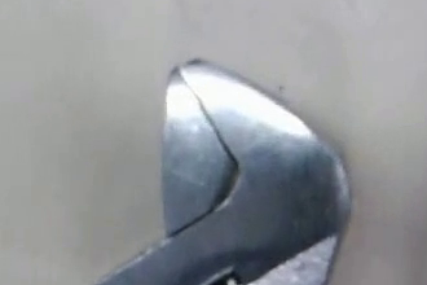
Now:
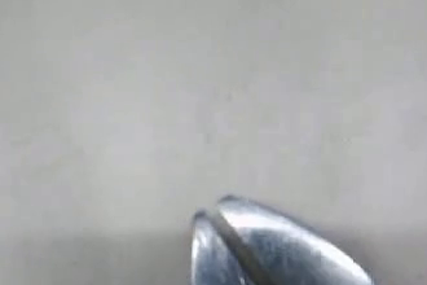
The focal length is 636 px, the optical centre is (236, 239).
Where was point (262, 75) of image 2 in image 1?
out of view
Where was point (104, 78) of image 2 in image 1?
out of view
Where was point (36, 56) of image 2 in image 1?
out of view
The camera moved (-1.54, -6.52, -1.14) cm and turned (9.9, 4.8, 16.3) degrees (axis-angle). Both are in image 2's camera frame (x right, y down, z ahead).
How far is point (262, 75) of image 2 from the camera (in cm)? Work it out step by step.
Same point in image 1: out of view, so can't triangulate
Depth by eye ≈ 12.2 cm
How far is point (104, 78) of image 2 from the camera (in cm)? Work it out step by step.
Same point in image 1: out of view, so can't triangulate
Depth by eye ≈ 12.1 cm
